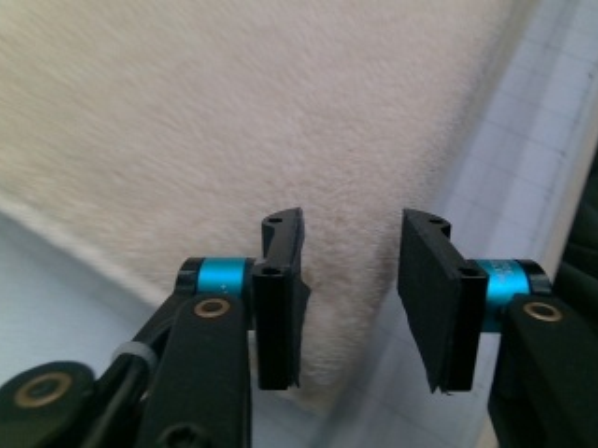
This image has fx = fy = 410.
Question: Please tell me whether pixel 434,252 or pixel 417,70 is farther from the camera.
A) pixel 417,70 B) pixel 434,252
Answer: A) pixel 417,70

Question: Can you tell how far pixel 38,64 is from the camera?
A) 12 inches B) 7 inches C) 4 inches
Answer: B) 7 inches

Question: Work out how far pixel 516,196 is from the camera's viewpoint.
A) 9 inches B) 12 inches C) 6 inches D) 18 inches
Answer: C) 6 inches

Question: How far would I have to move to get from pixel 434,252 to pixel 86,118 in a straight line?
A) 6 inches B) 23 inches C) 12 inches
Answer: A) 6 inches

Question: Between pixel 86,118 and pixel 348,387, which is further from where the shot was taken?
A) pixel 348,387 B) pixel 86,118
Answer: B) pixel 86,118

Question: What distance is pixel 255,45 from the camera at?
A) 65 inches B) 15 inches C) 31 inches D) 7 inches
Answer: D) 7 inches

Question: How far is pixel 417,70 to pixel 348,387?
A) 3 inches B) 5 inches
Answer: B) 5 inches

